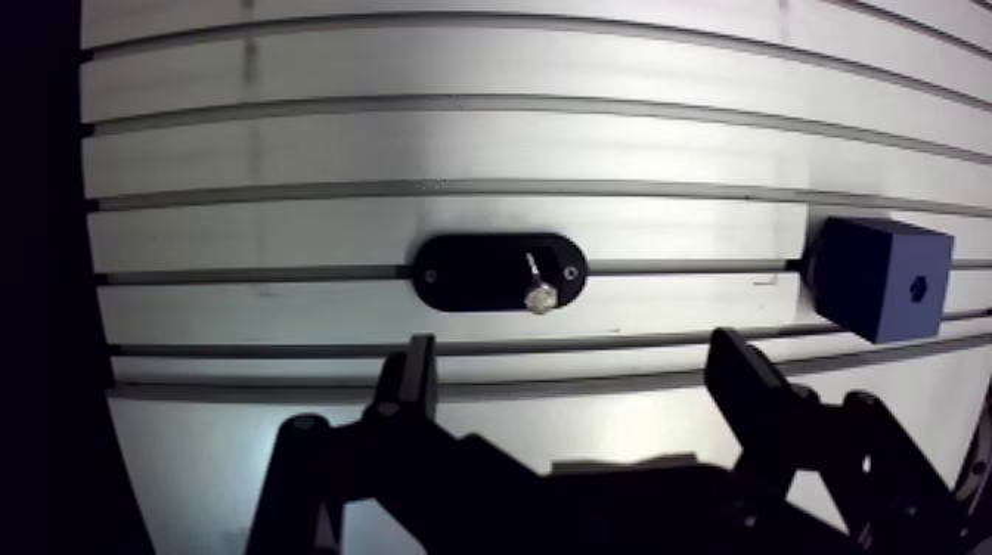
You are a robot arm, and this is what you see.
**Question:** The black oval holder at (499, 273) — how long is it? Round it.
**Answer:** Roughly 11 cm at its longest.

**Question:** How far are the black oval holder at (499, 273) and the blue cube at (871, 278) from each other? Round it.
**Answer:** ~25 cm

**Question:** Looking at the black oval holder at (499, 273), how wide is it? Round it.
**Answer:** Roughly 4 cm.

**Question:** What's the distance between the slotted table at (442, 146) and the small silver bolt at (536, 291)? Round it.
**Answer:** Looks like 10 cm.

